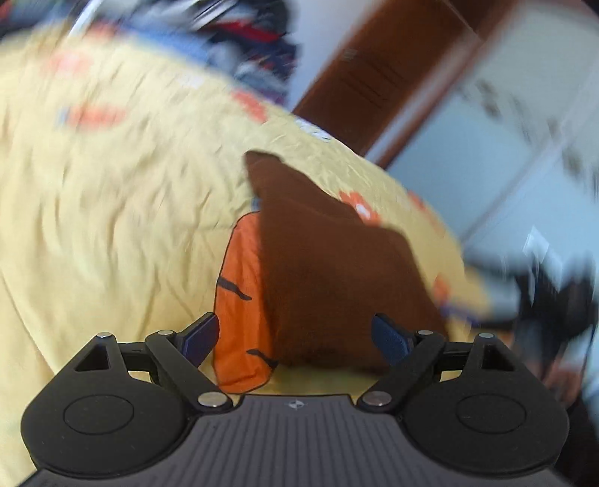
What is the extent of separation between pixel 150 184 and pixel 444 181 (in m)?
1.322

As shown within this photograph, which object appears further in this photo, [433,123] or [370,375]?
[433,123]

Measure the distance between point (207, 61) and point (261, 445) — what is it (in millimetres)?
978

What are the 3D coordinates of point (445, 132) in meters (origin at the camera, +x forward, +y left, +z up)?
(1.258, -0.810, 0.635)

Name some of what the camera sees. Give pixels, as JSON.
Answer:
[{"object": "folded dark-brown fleecy garment", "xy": [337, 277]}]

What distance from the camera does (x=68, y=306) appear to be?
4.70 inches

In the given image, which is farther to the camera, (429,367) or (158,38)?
(158,38)

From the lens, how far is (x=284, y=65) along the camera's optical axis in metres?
1.755

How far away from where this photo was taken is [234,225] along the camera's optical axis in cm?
25.5

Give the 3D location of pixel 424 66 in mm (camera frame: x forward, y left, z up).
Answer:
(2051, -1238, 1769)

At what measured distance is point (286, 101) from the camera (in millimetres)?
2176

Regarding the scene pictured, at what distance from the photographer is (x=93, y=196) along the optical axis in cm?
17.3

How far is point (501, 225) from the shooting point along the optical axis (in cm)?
85.9

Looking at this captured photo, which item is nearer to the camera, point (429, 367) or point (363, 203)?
point (429, 367)

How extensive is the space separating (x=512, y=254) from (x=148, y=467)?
1108mm

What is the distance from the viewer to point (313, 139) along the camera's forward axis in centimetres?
60.8

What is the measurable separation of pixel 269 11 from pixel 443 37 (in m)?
1.730

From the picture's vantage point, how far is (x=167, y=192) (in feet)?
0.749
